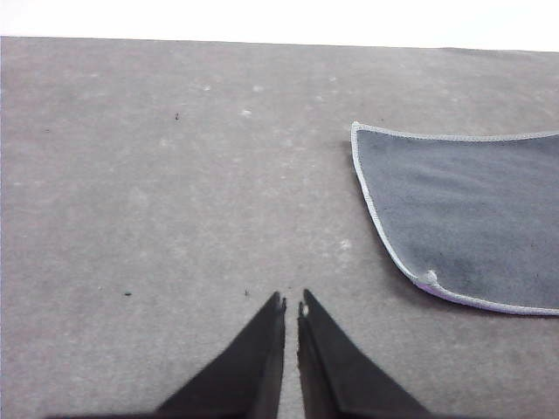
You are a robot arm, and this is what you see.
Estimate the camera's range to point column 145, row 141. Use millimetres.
Estimated at 398 millimetres.

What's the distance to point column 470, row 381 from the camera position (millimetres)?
It's about 219 millimetres away.

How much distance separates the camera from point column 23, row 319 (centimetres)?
Approximately 23.1 centimetres.

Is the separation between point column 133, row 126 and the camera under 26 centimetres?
No

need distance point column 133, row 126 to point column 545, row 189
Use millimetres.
About 414 millimetres.

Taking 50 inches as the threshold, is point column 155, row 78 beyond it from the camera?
No

